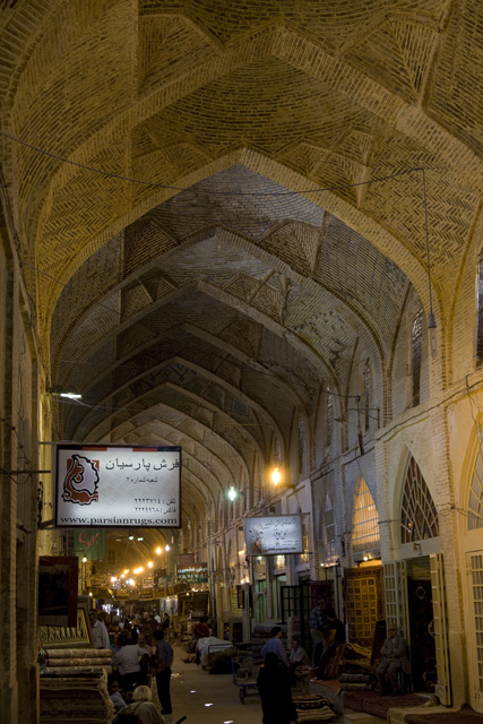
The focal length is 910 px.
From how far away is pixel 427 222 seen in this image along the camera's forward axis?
1158cm

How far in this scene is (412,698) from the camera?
11.7 meters

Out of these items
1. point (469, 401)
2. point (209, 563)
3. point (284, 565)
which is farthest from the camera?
point (209, 563)

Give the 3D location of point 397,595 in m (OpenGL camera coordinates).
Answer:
(2.24, -3.35, -13.06)

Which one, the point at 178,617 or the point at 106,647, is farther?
the point at 178,617

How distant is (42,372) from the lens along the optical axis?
11.7 meters

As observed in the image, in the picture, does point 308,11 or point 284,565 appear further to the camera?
point 284,565

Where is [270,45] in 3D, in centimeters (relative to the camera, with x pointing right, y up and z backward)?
(32, 346, -998)

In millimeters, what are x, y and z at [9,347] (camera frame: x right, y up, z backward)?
(-1963, 120, -7715)

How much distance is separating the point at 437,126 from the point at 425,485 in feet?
16.5

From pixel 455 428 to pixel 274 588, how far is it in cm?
1241

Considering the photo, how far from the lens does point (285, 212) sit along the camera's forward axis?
1439 centimetres

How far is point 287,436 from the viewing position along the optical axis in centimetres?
2156

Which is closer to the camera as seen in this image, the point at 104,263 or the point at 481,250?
the point at 481,250

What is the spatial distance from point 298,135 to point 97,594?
26289 mm

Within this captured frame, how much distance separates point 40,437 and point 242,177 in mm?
5131

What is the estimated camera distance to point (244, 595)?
82.3 ft

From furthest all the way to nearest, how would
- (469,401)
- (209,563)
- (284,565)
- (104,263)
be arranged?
(209,563) > (284,565) > (104,263) > (469,401)

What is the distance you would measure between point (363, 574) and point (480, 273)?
6.71 metres

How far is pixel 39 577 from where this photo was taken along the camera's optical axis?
10.7 metres

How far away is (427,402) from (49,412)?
5.68 meters

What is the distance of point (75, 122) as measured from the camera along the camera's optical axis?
31.1ft

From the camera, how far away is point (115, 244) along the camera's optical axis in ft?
47.2
